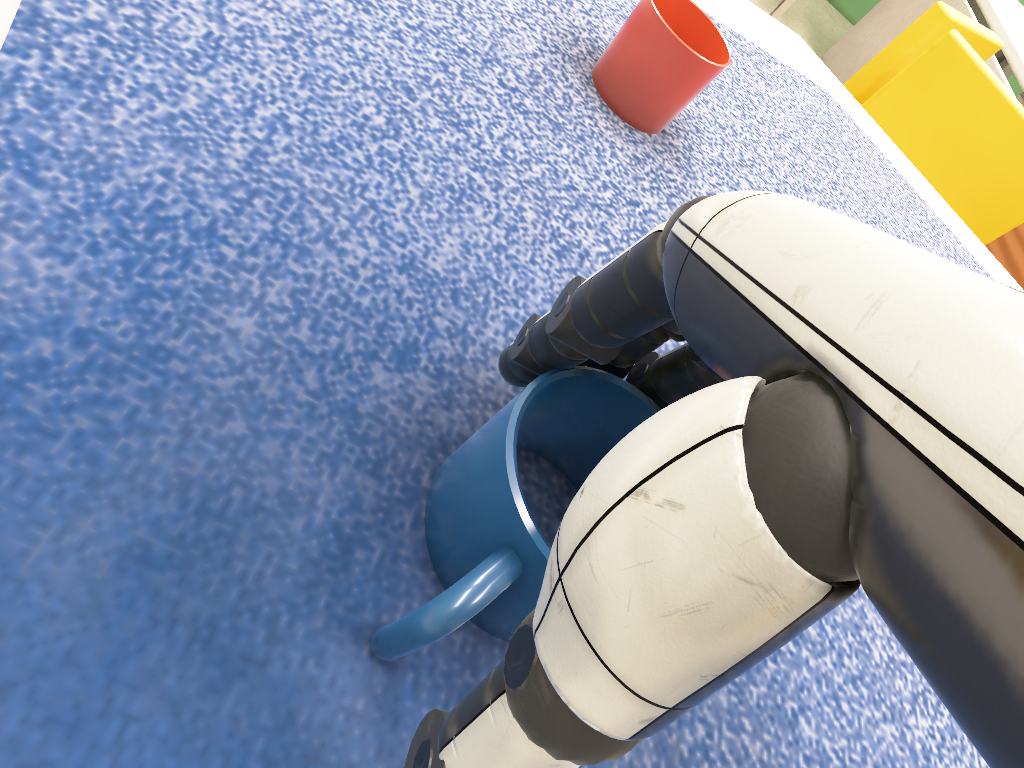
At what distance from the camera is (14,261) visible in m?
0.23

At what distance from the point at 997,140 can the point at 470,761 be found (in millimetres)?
1663

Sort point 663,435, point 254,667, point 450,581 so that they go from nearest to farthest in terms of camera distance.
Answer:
point 663,435, point 254,667, point 450,581

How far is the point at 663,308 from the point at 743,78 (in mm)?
601

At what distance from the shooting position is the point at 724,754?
286mm

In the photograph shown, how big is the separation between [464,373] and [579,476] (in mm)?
69

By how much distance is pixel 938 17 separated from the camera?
1.45 metres

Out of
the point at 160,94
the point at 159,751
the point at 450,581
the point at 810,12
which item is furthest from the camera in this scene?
the point at 810,12

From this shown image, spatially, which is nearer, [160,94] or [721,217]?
[721,217]

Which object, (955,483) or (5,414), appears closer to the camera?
(955,483)

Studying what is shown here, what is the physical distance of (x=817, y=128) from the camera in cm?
73.1

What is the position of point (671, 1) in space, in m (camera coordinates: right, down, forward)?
(0.116, -0.277, 0.498)

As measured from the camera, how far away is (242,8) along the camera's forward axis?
1.119 ft

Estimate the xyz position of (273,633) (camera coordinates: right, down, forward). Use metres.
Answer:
(-0.075, 0.078, 0.215)

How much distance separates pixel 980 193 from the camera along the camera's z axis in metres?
1.42

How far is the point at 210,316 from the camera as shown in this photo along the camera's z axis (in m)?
0.25

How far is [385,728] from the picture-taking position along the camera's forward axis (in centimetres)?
22.0

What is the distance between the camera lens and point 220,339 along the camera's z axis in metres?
0.25

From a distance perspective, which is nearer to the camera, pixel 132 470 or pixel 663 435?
pixel 663 435

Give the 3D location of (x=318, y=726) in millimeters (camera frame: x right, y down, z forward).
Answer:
(-59, 104, 210)

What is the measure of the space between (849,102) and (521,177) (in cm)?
78.3

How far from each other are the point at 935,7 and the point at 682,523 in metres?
1.79

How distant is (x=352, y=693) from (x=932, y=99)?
1634 millimetres
